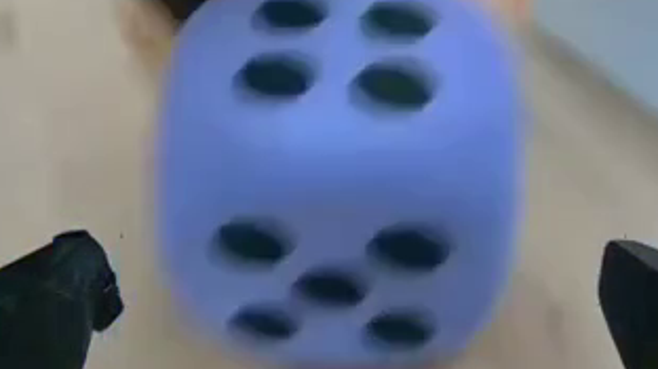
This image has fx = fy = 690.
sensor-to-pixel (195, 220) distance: 13.4 cm
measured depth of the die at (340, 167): 12.3 cm
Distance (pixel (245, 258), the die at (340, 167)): 3.1 cm
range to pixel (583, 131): 26.0 cm
